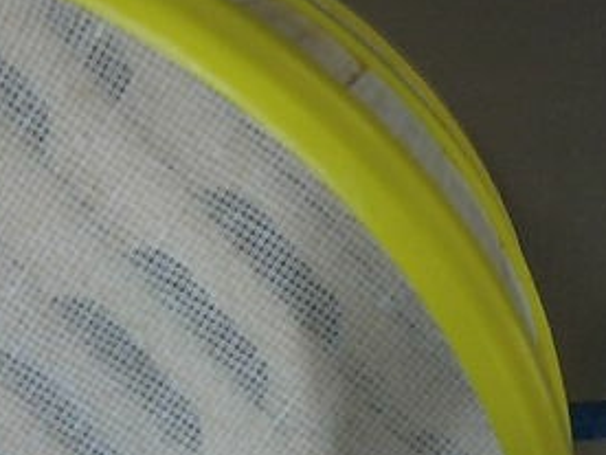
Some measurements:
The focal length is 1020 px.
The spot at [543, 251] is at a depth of 24.0 centimetres.
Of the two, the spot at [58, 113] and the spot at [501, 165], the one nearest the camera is the spot at [58, 113].
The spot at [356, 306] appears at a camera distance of 15.4 centimetres.
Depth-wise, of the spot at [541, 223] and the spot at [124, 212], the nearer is the spot at [124, 212].
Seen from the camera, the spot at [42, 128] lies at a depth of 15.7 centimetres.
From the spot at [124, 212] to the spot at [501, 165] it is 10.7 centimetres.
